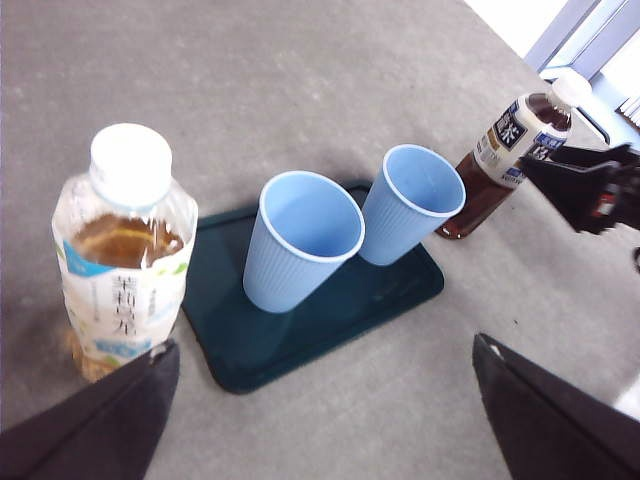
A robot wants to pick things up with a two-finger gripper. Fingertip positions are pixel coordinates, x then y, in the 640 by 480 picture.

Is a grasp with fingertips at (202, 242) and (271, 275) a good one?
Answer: No

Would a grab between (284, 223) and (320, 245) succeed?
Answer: No

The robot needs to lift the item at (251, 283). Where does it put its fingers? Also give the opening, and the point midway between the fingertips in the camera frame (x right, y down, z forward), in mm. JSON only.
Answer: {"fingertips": [[253, 204], [351, 263]], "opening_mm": 90, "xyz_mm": [-20, -5, 357]}

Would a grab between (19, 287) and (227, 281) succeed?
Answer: No

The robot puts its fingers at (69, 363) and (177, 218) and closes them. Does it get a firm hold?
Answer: No

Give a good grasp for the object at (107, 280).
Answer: [[48, 203], [198, 214]]

